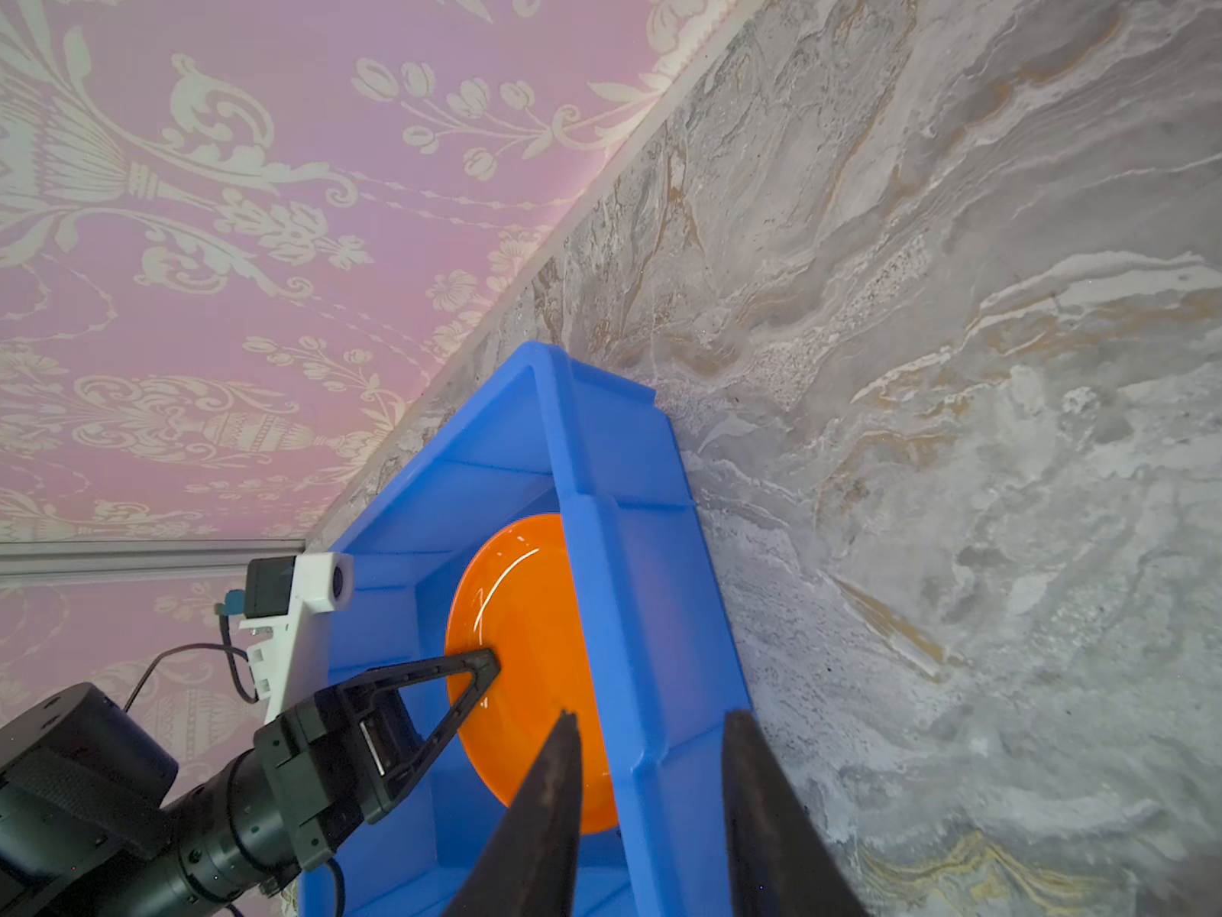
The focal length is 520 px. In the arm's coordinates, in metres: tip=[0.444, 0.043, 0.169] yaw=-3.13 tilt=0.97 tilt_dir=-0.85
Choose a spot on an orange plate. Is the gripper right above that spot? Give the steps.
Orange plate: pixel (515, 606)
Going straight down, the gripper lands at: (910, 644)
Offset right in the picture ≈ -0.212 m
Offset up in the picture ≈ 0.006 m
Picture right, in the arm's axes = (cos(yaw), sin(yaw)) = (cos(-3.13), sin(-3.13)) = (-1.000, -0.012)
Picture up, in the arm's axes = (-sin(yaw), cos(yaw)) = (0.012, -1.000)
Move = offset right * picture right + offset up * picture up = -0.212 * (-1.000, -0.012) + 0.006 * (0.012, -1.000) = (0.212, -0.003) m
Goal = tip + move = (0.444, 0.043) + (0.212, -0.003) = (0.656, 0.040) m
Length of the move = sqrt(0.212^2 + (-0.003)^2) = 0.212 m
Lined up (within 0.02 m)? 0.212 >= 0.02, so no
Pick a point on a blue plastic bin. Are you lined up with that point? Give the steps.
Blue plastic bin: pixel (561, 441)
Going straight down, the gripper lands at: (910, 644)
Offset right in the picture ≈ -0.096 m
Offset up in the picture ≈ 0.076 m
Picture right, in the arm's axes = (cos(yaw), sin(yaw)) = (cos(-3.13), sin(-3.13)) = (-1.000, -0.012)
Picture up, in the arm's axes = (-sin(yaw), cos(yaw)) = (0.012, -1.000)
Move = offset right * picture right + offset up * picture up = -0.096 * (-1.000, -0.012) + 0.076 * (0.012, -1.000) = (0.097, -0.075) m
Goal = tip + move = (0.444, 0.043) + (0.097, -0.075) = (0.541, -0.032) m
Length of the move = sqrt(0.097^2 + (-0.075)^2) = 0.123 m
Lined up (within 0.02 m)? 0.123 >= 0.02, so no
